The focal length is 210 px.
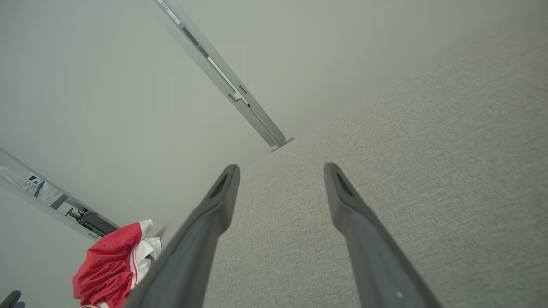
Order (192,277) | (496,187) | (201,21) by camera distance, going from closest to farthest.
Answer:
(192,277) < (496,187) < (201,21)

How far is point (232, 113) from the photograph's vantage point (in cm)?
78.8

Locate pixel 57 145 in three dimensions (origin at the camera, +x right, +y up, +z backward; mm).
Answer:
(-949, 34, -881)

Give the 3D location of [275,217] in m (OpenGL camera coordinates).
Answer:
(0.001, -0.093, -0.307)

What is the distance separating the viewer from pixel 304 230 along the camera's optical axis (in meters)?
0.257

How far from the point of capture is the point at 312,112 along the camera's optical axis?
2.537 feet

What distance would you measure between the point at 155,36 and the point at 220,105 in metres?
0.293

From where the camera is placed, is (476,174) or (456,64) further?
(456,64)

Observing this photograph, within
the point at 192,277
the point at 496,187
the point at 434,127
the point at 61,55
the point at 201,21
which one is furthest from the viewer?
the point at 61,55

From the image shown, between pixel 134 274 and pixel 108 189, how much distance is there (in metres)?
0.735

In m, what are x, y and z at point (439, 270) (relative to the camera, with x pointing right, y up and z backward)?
(0.125, -0.088, -0.155)

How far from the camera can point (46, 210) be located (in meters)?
0.787

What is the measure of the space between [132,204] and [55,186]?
0.392 metres

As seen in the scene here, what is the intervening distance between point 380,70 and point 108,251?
0.909 m

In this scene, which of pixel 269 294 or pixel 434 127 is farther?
pixel 434 127

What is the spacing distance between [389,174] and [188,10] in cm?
70.5

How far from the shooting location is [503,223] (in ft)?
0.487

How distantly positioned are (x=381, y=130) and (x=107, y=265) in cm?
61.1

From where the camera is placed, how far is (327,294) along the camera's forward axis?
19.2cm

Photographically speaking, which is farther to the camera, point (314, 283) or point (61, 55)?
point (61, 55)

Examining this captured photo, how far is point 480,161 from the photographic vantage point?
7.41 inches

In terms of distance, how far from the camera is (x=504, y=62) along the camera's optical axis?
0.252 metres

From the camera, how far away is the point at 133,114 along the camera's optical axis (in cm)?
79.9
